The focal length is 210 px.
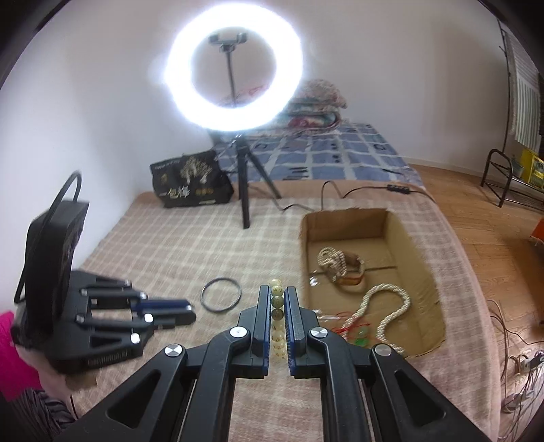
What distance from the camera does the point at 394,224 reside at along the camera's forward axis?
321 millimetres

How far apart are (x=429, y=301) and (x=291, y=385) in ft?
0.68

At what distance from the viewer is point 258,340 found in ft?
0.24

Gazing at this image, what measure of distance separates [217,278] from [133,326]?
234mm

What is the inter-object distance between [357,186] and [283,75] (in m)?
0.35

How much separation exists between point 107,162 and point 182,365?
0.75m

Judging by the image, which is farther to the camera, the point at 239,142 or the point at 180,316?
the point at 239,142

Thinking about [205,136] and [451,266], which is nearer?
[451,266]

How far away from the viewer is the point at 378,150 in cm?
81.5

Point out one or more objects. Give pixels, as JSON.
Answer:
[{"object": "rope necklace", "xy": [384, 309]}]

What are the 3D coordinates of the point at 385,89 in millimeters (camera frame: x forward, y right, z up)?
(1085, 818, 1071)

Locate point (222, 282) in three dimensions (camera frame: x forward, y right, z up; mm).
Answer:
(347, -88, -79)

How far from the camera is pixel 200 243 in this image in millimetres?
435

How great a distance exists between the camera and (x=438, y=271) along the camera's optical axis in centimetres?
28.1

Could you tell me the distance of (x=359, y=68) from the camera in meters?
1.03

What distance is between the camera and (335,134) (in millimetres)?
1029

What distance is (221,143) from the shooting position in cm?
115.0

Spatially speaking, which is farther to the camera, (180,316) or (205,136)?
(205,136)
